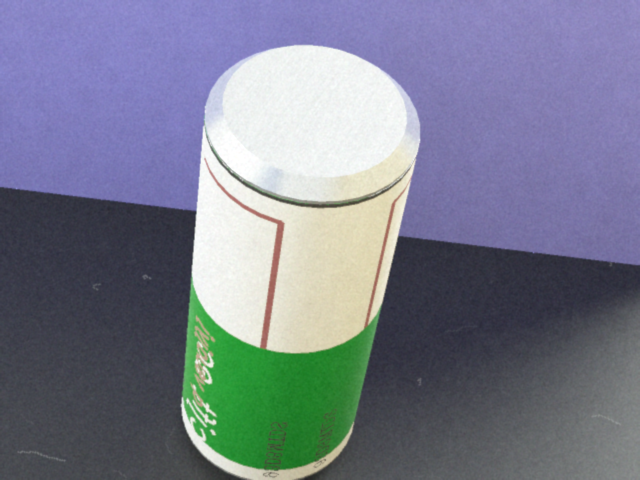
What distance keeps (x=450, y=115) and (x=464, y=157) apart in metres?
0.020

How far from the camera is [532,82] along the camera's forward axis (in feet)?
1.539

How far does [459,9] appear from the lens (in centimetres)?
44.9

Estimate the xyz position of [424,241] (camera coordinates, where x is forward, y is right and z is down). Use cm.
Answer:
(52.7, 3.6, 0.1)

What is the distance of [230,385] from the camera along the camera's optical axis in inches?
16.60

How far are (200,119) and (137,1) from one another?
51mm

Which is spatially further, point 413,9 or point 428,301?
point 428,301

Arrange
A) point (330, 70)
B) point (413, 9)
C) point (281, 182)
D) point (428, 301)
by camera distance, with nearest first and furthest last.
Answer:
point (281, 182), point (330, 70), point (413, 9), point (428, 301)

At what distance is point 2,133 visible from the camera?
50.1 cm

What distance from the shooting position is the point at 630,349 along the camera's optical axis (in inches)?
19.94

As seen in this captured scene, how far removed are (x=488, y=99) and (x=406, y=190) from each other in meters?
0.106

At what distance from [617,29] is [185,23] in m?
0.128

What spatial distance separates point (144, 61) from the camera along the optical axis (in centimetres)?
47.3

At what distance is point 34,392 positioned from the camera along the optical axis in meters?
0.469

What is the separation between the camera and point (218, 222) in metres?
0.380

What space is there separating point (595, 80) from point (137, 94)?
14.3 centimetres

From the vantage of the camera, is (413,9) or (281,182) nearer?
(281,182)

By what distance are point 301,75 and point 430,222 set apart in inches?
6.00

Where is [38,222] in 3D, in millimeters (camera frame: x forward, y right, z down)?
(513, -94, -6)

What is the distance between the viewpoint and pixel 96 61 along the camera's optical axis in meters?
0.474

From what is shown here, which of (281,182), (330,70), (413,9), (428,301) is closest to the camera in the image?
(281,182)

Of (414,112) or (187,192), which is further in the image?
(187,192)

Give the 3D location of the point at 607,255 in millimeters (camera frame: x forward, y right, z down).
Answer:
(528, 99, 5)
